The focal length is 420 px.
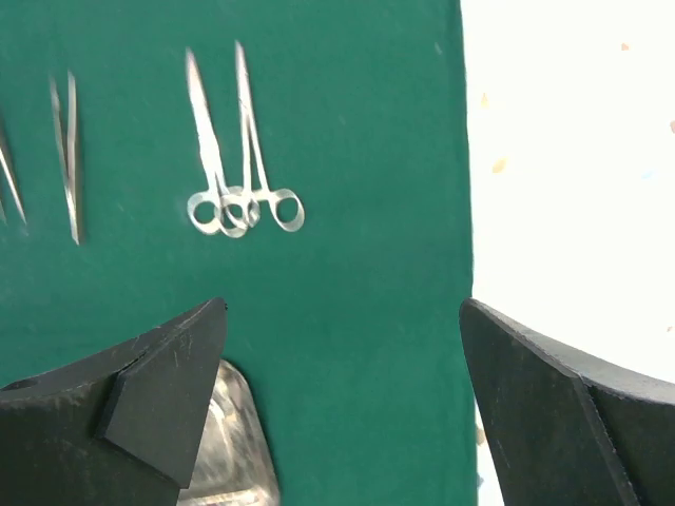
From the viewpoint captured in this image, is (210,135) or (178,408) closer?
(178,408)

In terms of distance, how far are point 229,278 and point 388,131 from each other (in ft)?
0.57

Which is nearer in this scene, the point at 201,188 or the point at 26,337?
the point at 201,188

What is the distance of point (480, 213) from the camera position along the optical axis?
32.0 centimetres

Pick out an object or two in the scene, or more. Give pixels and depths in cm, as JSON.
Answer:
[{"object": "cloth", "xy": [348, 127], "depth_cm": 31.4}]

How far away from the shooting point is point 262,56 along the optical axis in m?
0.31

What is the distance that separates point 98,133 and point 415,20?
10.18 inches

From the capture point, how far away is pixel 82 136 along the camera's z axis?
0.33 m

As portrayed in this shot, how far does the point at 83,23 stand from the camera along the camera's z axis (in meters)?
0.31

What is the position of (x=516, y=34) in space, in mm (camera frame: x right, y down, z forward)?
(122, -162, 294)

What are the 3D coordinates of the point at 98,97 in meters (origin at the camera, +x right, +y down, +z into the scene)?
(-0.194, -0.127, 0.321)

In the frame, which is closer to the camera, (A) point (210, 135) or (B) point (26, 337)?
(A) point (210, 135)

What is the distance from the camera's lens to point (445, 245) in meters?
0.33

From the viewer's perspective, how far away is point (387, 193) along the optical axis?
321 millimetres

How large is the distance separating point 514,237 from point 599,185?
0.240 ft

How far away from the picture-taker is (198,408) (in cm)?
12.2

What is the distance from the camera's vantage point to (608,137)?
30.4cm

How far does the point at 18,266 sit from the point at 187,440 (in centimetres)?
33.9
